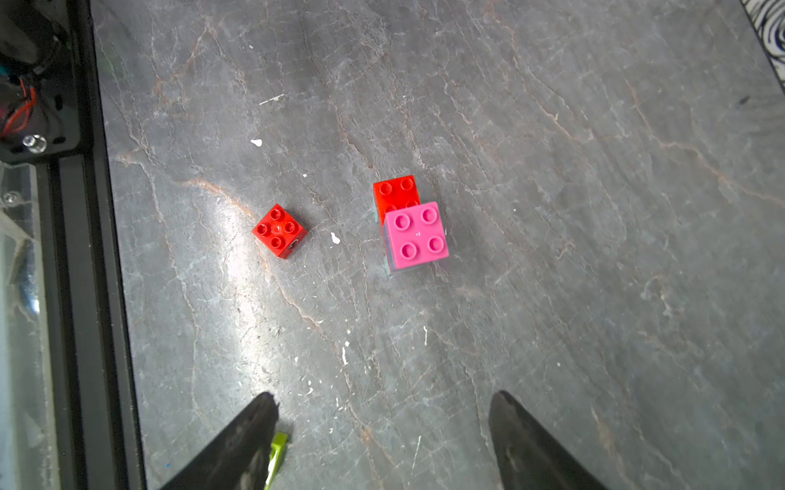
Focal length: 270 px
> how should u move the fingers to reach the pink brick (side, height, depth)
Roughly is fine.
Right: 1 cm, then up: 2 cm, then forward: 9 cm
